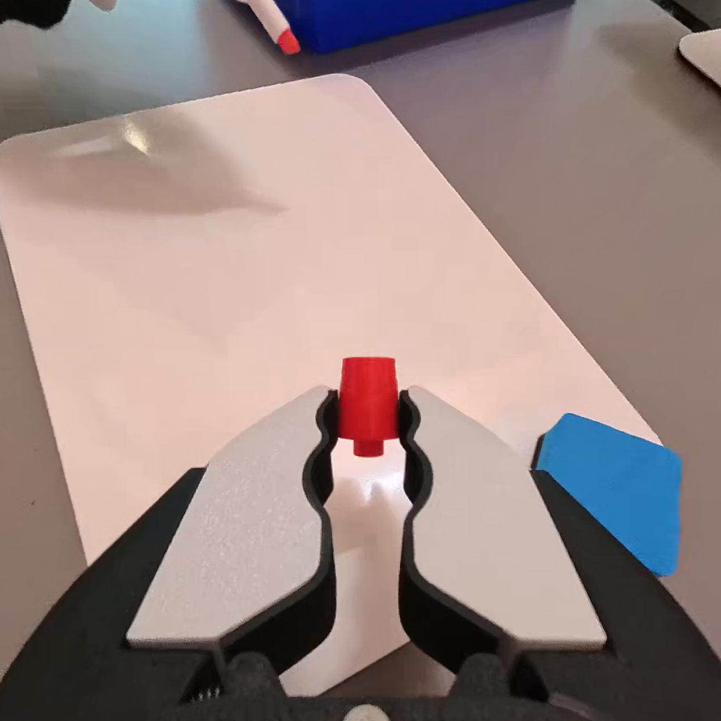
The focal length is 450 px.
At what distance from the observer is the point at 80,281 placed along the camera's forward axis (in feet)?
0.74

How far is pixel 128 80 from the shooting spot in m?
0.32

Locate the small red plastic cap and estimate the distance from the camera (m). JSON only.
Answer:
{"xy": [367, 404], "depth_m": 0.124}

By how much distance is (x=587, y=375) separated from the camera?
0.21 m

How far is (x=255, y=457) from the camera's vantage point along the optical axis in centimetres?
9.6

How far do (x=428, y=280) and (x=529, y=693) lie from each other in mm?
203

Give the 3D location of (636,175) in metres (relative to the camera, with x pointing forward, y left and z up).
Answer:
(0.305, -0.175, 0.113)

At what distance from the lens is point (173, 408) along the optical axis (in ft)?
0.62

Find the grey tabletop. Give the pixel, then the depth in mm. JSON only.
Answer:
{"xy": [645, 258], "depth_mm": 263}

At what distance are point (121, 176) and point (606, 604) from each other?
11.61 inches

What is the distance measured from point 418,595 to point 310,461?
3.7cm

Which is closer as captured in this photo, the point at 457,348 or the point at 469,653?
the point at 469,653

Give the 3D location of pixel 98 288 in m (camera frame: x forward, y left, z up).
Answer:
(0.223, 0.124, 0.031)

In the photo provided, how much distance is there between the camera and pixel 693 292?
251 mm

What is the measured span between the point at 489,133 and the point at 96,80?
251 millimetres

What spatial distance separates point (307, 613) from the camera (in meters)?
0.07

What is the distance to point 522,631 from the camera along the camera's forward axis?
59 mm
